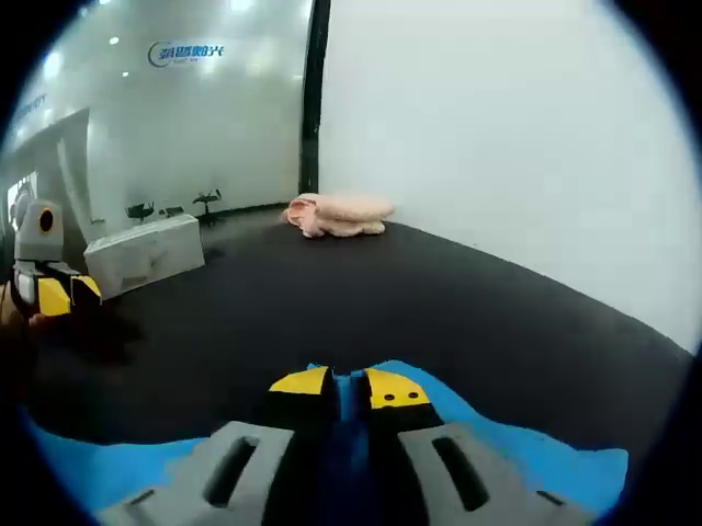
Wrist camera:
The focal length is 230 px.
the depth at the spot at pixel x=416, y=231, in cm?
48.3 cm or so.
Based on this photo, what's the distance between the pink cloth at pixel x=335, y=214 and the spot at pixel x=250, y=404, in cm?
It comes to 32.7 cm.
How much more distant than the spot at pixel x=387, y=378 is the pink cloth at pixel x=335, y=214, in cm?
The gap is 29.8 cm.
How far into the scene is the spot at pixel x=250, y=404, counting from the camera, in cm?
I'd estimate 11.2 cm.
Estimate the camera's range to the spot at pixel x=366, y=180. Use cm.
About 57.4 cm from the camera.
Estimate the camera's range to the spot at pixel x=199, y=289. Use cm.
Looks like 22.9 cm.
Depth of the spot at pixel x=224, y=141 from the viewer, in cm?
53.0 cm, roughly.
